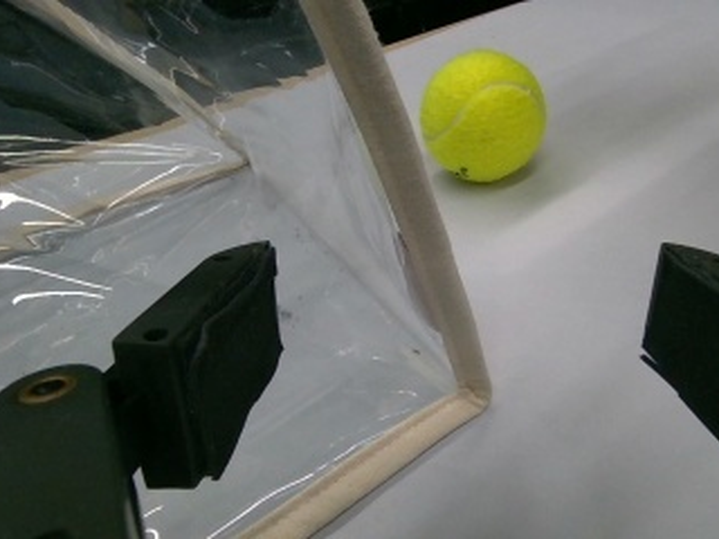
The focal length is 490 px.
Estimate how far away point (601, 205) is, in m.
0.245
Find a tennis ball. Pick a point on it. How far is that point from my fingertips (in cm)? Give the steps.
Where the fingertips would meet: at (472, 278), depth ≈ 11.2 cm
Tennis ball: at (484, 99), depth ≈ 23.2 cm
Forward = object depth - fingertip depth = 23.2 - 11.2 = 12.0 cm
Right of the fingertips ≈ 1.6 cm
Down from the fingertips ≈ -8.3 cm
Straight-line distance = √(forward² + right² + down²) = √(12.0² + 1.6² + (-8.3)²) = 14.7 cm
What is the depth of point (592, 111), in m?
0.333
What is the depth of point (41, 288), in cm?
24.2
